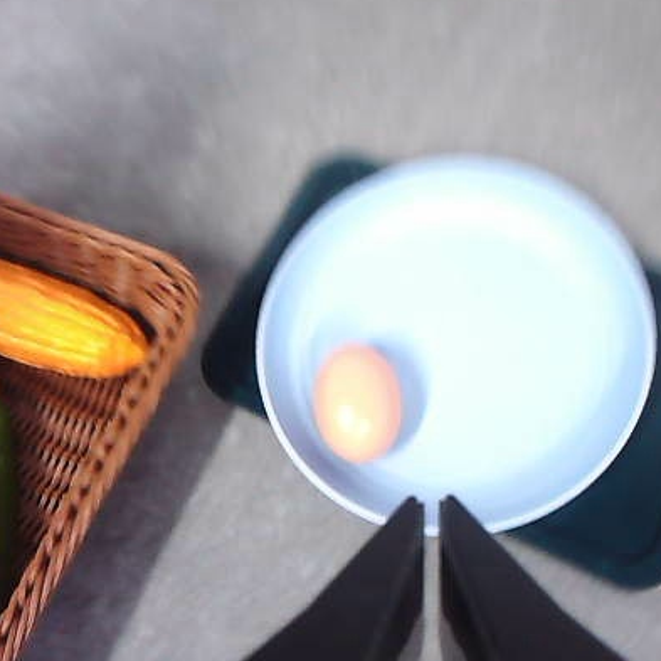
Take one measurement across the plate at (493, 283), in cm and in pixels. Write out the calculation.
Actual size ≈ 19.8 cm
Edges: (256, 345), (655, 345)
Size in pixels = 655 - 256 = 399 px
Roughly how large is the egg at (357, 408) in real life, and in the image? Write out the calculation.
Actual size ≈ 5.7 cm
Edges: (357, 343), (357, 461)
Size in pixels = 461 - 343 = 118 px
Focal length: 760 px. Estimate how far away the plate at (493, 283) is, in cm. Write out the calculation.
Distance from the camera = focal length * actual size / size in pixels = 760 * 19.8 / 399 = 37.7 cm
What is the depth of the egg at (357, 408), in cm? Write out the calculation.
Distance from the camera = focal length * actual size / size in pixels = 760 * 5.7 / 118 = 36.7 cm
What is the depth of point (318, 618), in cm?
8.4
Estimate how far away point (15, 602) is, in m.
0.322
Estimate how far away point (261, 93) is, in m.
0.487
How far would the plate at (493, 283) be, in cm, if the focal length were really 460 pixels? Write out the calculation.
Distance from the camera = focal length * actual size / size in pixels = 460 * 19.8 / 399 = 22.8 cm
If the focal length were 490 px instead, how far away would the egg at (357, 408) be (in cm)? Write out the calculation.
Distance from the camera = focal length * actual size / size in pixels = 490 * 5.7 / 118 = 23.7 cm
